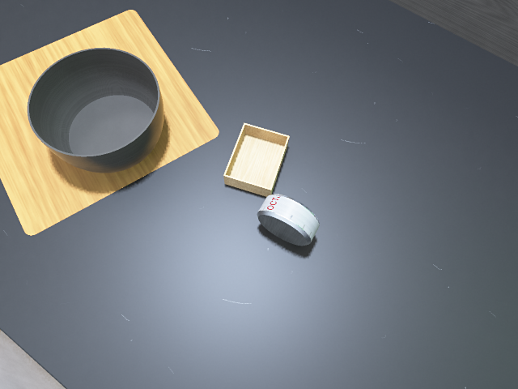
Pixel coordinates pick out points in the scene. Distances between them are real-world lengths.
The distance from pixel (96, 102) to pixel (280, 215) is 38 cm.
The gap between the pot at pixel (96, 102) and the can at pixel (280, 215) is 19 cm.
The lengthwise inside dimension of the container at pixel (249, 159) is 9 cm.
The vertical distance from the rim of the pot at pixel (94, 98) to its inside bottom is 9 cm.
